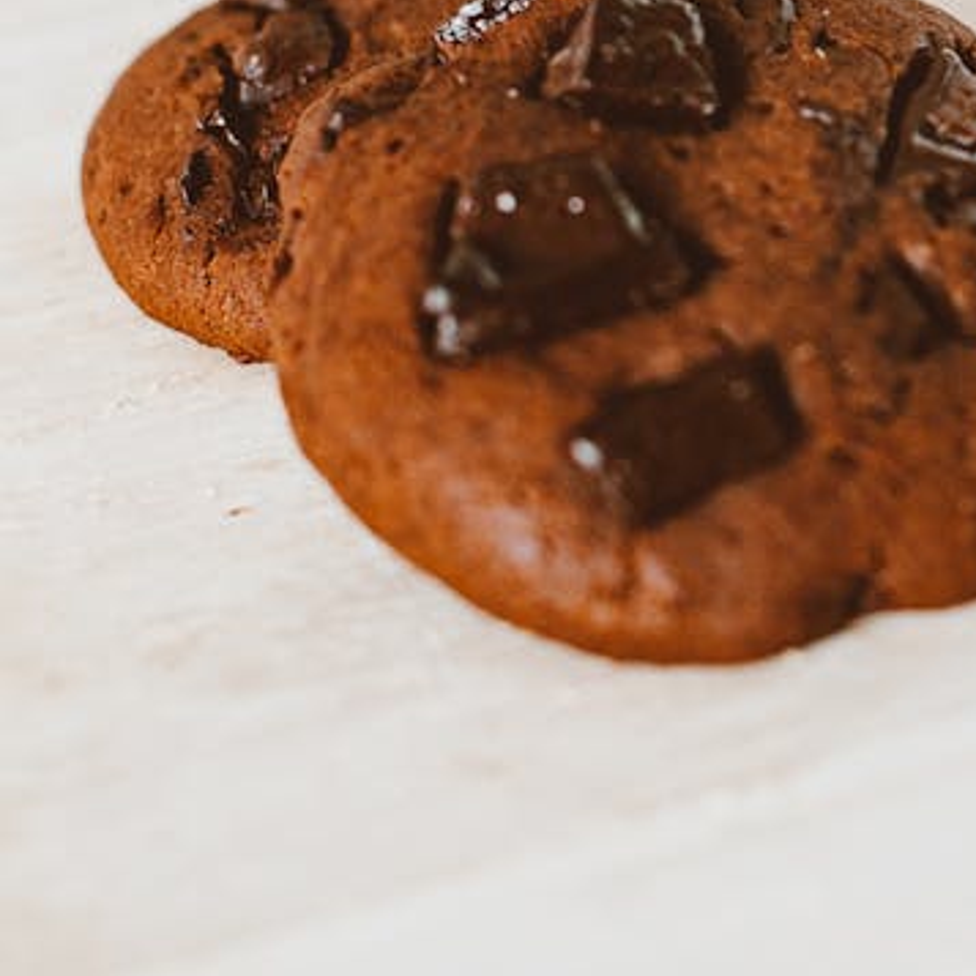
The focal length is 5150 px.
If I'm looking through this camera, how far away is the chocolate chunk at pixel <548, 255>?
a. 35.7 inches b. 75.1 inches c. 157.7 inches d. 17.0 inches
d

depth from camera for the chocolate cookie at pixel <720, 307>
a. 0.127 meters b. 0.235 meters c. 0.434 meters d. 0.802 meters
c

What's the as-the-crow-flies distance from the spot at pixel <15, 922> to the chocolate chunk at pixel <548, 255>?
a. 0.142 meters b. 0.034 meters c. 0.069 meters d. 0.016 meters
c

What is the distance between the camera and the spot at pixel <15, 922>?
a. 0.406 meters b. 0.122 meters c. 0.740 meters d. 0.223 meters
a

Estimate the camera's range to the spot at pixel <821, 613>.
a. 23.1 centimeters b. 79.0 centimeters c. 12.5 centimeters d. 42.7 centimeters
d

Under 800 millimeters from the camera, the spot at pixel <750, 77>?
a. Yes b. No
a

